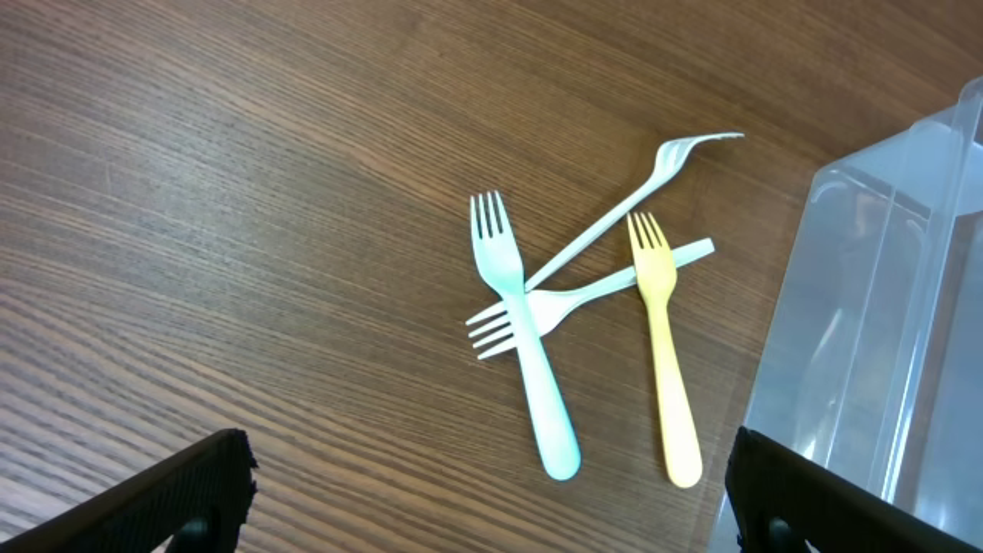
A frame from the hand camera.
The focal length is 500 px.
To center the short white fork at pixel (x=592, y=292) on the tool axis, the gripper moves 5.6 centimeters to the right and 5.8 centimeters down.
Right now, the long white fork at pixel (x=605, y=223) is 21.5 centimeters from the gripper tips.
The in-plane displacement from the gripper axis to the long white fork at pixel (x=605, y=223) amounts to 6.6 centimeters to the right and 2.7 centimeters down.
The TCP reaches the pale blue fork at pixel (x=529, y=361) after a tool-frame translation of 2.0 centimeters to the right, 8.5 centimeters down and 14.8 centimeters forward.
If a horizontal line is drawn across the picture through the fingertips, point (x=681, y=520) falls below it.
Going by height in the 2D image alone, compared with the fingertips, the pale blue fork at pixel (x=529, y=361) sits higher.
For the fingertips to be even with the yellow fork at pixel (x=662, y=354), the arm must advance 16.8 centimeters.
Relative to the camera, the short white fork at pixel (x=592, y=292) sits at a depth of 27.9 centimeters.
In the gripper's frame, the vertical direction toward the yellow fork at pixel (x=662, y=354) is down.
